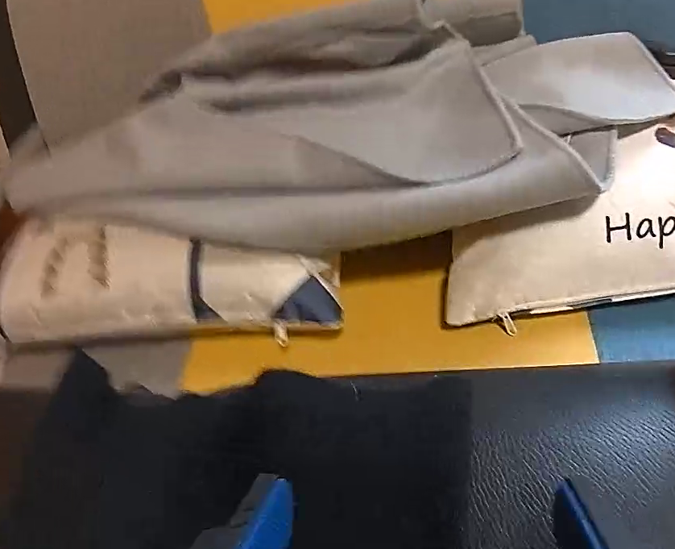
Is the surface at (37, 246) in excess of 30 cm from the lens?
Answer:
yes
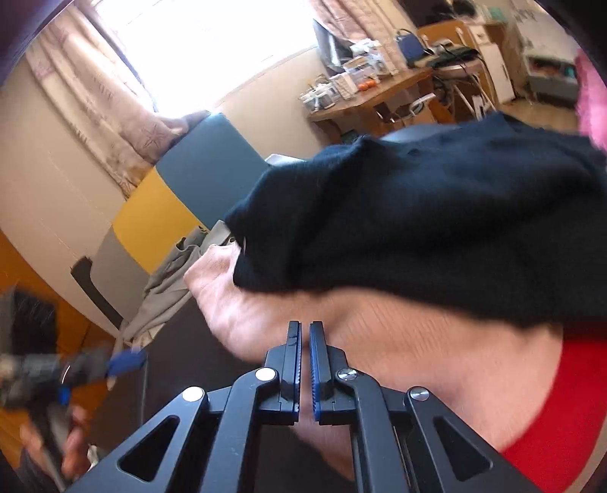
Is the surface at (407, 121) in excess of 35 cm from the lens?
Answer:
yes
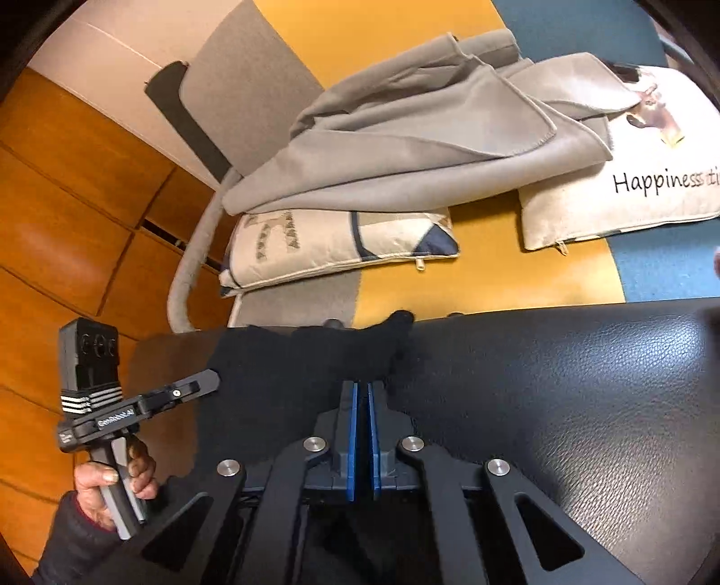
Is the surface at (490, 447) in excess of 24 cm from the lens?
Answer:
no
